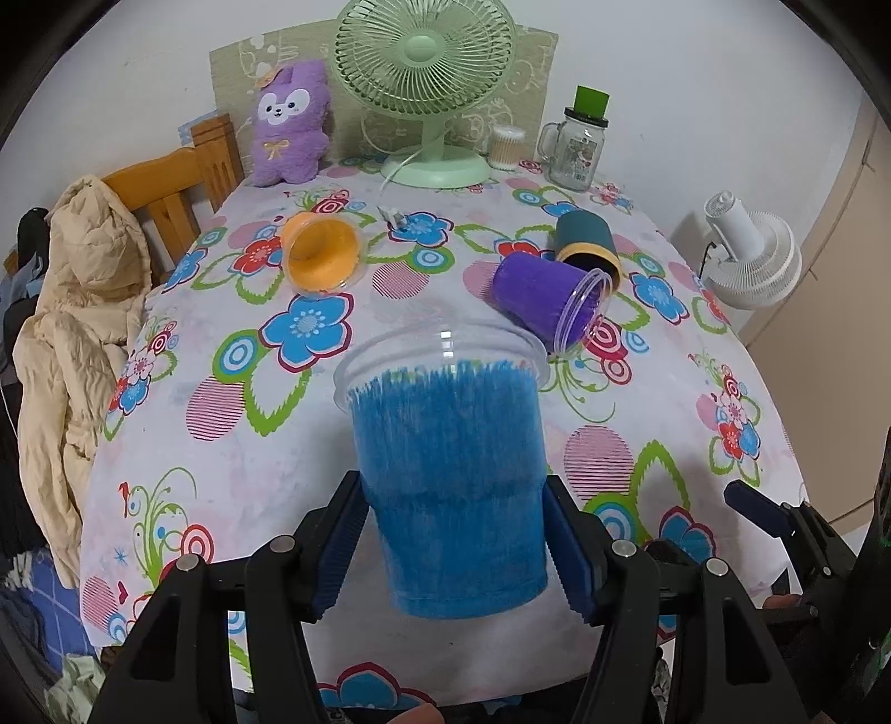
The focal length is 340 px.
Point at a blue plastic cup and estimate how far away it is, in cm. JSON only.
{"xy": [440, 403], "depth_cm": 8.7}
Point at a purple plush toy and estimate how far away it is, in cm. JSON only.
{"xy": [289, 147], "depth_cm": 38.0}
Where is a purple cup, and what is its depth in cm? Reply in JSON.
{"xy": [558, 300], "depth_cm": 22.2}
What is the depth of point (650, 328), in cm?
30.0
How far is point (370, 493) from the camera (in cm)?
9.6
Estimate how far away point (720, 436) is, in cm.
23.6
